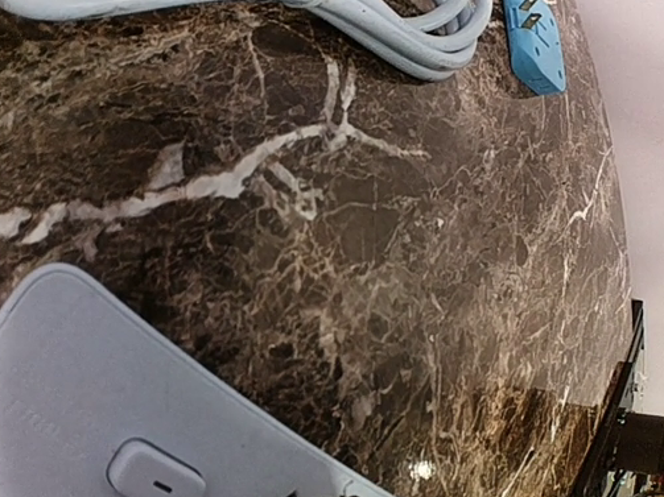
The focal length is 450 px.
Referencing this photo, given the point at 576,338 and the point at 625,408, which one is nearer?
the point at 576,338

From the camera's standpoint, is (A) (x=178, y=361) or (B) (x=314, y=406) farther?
(B) (x=314, y=406)

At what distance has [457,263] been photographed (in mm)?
182

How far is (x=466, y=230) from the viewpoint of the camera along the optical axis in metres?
0.188

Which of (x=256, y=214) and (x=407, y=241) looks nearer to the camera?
(x=256, y=214)

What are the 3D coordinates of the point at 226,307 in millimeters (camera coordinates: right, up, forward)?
(-27, -15, 111)

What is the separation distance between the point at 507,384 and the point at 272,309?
0.503 feet

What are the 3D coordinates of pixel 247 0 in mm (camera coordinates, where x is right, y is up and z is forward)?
(-24, 72, 117)

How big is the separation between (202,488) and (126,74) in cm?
9.1

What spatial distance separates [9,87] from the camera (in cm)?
7.5

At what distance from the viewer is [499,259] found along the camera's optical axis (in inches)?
8.23

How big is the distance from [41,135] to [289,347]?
0.084 m

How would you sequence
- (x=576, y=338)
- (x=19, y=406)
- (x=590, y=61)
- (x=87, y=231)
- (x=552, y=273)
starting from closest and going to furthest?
(x=19, y=406), (x=87, y=231), (x=552, y=273), (x=576, y=338), (x=590, y=61)

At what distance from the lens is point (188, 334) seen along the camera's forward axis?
0.104 meters

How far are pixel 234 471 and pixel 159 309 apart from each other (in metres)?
0.041

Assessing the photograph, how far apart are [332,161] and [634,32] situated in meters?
0.459

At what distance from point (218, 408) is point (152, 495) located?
0.067 feet

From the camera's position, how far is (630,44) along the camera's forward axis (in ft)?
1.272

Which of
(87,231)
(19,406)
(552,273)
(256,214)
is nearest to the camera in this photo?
(19,406)

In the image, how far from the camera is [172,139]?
10.2 centimetres

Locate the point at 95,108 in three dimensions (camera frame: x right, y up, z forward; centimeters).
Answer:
(-5.3, 3.2, 8.9)

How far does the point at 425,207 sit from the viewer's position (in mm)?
168

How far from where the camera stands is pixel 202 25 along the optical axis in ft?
0.352
